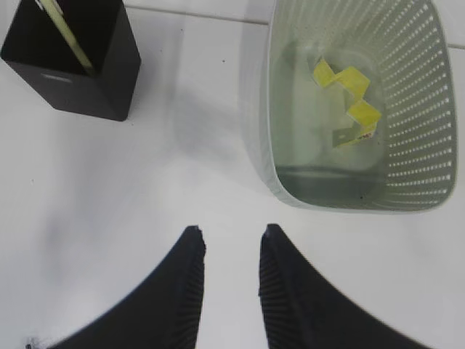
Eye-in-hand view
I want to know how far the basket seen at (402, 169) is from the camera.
351 mm.
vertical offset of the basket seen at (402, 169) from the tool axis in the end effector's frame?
79 mm down.
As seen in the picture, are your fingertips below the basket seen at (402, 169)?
Yes.
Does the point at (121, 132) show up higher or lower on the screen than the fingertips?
Higher.
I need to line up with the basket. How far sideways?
172 mm right.
